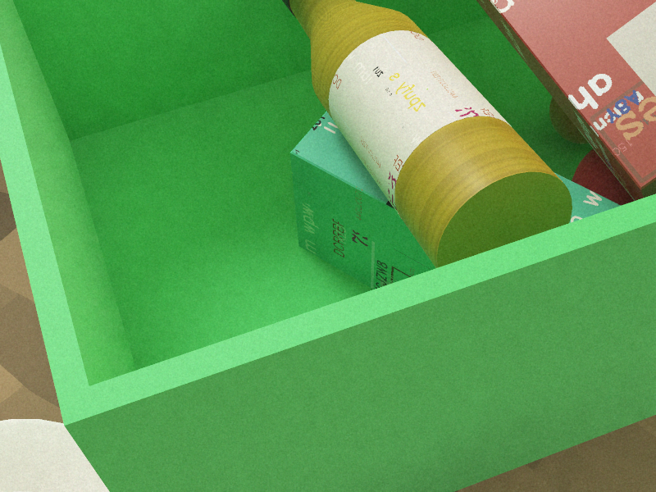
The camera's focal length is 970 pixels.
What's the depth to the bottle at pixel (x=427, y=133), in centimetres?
39.0

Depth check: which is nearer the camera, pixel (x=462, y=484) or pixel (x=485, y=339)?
pixel (x=485, y=339)

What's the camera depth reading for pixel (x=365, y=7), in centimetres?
46.4

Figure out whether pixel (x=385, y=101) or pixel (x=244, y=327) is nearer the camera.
pixel (x=385, y=101)

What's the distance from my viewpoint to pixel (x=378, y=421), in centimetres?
36.8

